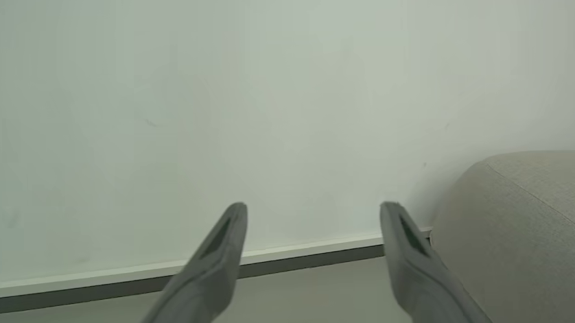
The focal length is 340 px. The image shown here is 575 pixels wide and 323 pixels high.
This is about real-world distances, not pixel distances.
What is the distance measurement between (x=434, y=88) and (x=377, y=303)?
1.415 ft

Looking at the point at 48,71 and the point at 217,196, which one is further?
the point at 217,196

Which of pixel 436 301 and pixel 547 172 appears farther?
pixel 547 172

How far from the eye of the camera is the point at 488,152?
0.720m

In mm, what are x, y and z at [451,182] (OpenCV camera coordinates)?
(369, 46, 724)

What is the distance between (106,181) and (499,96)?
738mm

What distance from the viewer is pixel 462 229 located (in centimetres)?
57.1

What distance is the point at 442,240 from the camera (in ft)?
2.017

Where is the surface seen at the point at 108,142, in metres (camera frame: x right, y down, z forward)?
(-0.254, -0.025, 0.493)

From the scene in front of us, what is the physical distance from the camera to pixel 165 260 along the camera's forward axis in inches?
23.47

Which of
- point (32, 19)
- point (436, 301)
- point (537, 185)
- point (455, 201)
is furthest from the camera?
point (455, 201)

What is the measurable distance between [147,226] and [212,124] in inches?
8.14

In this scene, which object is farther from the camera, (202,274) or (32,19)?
(32,19)

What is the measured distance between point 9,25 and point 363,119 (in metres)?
0.502

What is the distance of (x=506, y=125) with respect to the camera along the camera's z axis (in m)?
0.702

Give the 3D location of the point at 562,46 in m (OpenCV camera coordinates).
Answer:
(0.558, -0.237, 0.653)

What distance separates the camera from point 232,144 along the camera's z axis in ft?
1.799

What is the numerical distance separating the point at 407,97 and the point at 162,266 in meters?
0.535

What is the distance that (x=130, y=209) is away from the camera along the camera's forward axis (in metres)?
0.540

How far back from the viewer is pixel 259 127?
21.67 inches

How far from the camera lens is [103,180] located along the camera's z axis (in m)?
0.511

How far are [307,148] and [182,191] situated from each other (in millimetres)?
223

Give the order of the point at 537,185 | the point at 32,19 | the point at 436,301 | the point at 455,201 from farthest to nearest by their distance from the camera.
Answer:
the point at 455,201 > the point at 537,185 > the point at 32,19 > the point at 436,301
